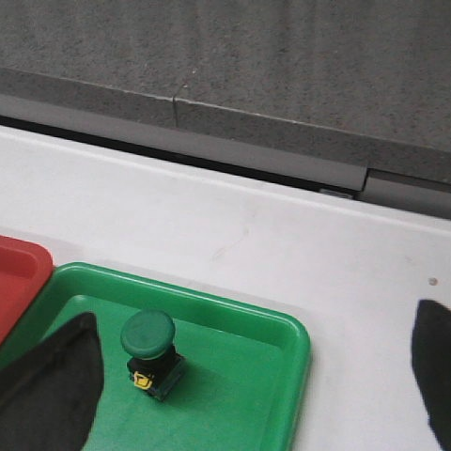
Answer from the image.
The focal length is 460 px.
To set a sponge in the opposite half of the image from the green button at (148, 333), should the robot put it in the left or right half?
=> right
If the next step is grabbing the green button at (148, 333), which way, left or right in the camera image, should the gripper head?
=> left
